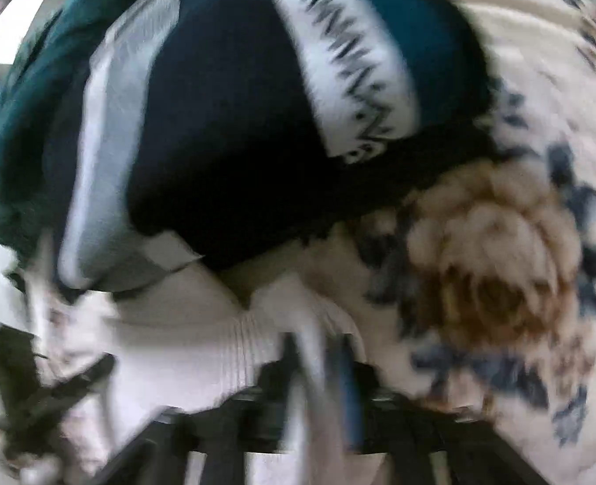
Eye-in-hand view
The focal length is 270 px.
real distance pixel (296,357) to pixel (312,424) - 2.7 centimetres
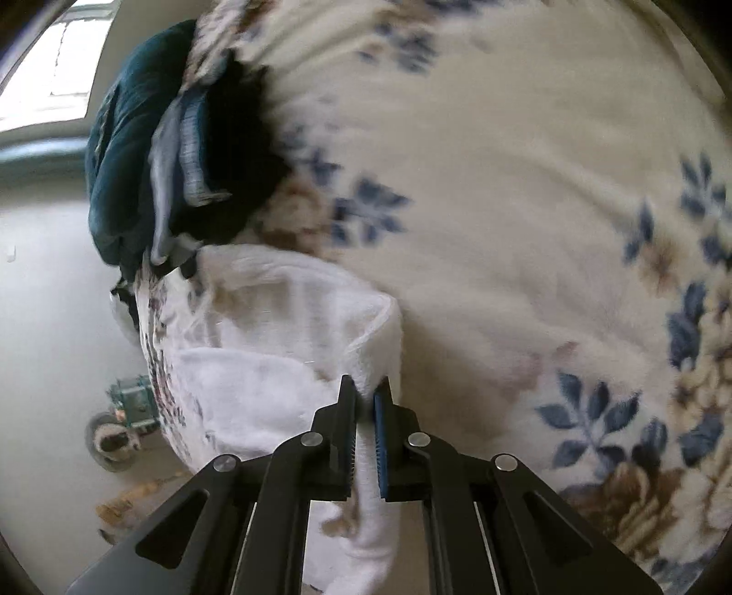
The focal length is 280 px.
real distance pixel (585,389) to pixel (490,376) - 6.0 centimetres
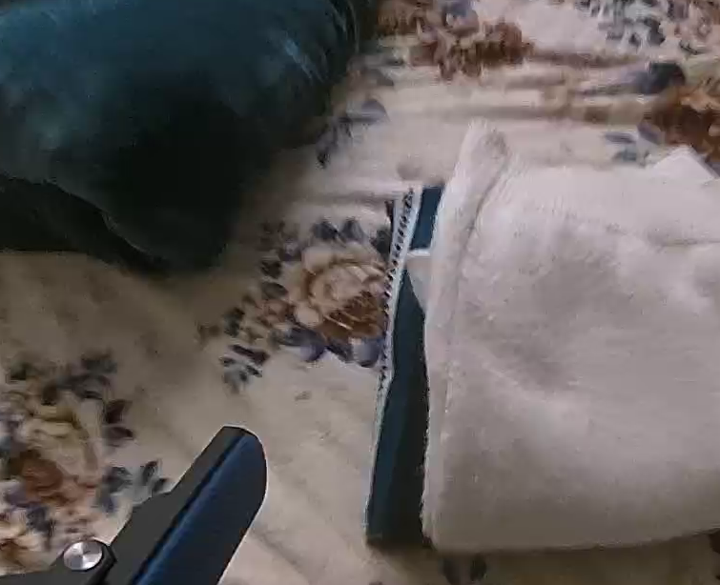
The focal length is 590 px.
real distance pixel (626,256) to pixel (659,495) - 13.9 centimetres
